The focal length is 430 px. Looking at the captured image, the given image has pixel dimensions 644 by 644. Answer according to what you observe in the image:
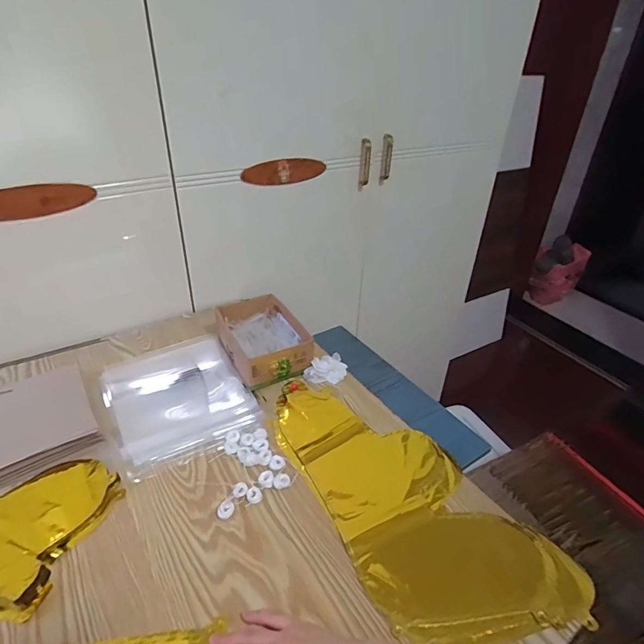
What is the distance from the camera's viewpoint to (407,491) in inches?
23.26

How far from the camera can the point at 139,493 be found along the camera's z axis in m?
0.564

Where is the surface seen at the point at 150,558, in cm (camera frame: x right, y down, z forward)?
(-19.9, 27.5, 49.8)

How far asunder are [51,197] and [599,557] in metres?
1.187

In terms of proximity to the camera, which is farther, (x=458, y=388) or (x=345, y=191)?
(x=458, y=388)

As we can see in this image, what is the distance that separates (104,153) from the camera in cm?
75.4

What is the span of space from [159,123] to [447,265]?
3.727ft

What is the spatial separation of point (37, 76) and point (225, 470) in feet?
2.168

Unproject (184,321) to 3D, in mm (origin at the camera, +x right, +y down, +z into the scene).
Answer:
(-289, -2, 900)

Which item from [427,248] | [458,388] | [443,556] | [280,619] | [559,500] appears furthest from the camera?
[458,388]

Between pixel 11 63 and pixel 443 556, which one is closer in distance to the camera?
pixel 443 556

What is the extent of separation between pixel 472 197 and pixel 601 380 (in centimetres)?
170.9

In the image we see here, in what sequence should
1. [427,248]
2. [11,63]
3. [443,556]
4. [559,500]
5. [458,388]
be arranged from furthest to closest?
[458,388], [427,248], [559,500], [11,63], [443,556]

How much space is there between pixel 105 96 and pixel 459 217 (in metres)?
1.105

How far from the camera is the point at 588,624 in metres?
0.467

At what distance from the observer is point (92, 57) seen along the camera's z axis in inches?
26.50

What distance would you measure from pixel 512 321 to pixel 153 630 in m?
2.587

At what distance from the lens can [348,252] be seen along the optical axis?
47.99 inches

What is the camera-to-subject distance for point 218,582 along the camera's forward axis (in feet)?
1.581

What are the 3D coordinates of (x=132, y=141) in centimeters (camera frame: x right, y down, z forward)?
(-33.7, -32.1, 76.0)

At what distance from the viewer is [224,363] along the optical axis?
0.817 metres

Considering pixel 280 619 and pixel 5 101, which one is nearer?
pixel 280 619

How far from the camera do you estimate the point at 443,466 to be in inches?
24.86
